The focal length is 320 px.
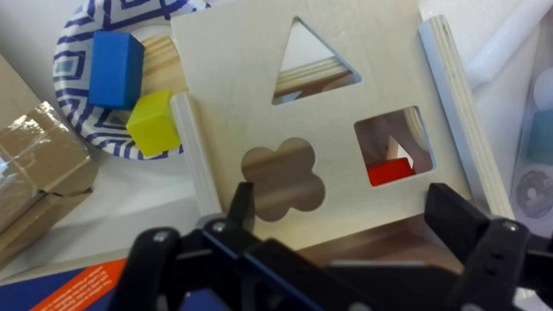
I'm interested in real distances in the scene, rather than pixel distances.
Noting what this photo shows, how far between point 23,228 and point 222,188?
0.192m

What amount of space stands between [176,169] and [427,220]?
213 millimetres

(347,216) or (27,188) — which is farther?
(27,188)

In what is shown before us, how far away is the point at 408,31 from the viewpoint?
6.57 inches

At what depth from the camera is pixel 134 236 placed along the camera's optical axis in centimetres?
28.6

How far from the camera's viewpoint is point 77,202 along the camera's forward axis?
27.9cm

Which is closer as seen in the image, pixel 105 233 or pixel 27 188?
pixel 27 188

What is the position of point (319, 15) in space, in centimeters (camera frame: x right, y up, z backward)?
(2.1, 7.4, -16.6)

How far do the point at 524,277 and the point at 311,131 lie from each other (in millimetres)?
103

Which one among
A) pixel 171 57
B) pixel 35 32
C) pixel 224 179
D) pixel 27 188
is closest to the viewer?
pixel 224 179

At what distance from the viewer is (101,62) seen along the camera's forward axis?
25.6cm

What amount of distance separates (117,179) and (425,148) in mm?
257

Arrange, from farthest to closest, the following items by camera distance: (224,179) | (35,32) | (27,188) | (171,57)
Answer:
(35,32) → (171,57) → (27,188) → (224,179)

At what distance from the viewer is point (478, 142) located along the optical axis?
0.155m

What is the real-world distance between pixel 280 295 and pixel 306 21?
0.136 m

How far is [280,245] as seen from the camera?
9.6cm

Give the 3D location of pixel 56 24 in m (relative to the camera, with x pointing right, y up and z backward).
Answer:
(-0.209, 0.125, -0.298)

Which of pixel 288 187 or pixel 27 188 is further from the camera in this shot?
pixel 27 188

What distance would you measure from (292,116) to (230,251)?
0.273 feet

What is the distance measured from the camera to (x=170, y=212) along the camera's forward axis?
0.945ft

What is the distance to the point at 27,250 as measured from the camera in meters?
0.285

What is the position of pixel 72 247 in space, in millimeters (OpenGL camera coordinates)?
(-185, -82, -285)

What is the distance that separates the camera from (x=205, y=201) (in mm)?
152
